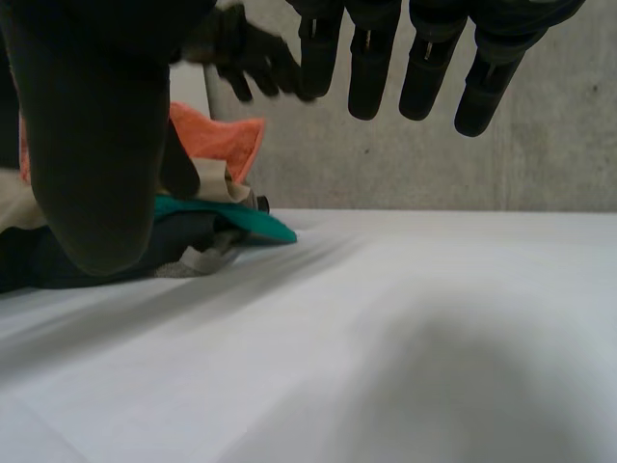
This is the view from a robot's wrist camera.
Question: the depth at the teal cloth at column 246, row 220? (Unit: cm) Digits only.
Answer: 41.7

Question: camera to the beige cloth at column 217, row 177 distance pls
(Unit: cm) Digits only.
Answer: 37.4

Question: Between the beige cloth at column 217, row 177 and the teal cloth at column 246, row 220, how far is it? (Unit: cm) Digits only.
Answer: 6.3

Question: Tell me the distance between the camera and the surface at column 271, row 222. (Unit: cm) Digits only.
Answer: 43.6

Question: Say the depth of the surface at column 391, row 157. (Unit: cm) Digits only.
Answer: 62.1

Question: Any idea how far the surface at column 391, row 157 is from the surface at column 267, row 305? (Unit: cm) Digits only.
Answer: 41.0

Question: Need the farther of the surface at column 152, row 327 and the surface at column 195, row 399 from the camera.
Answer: surface at column 152, row 327

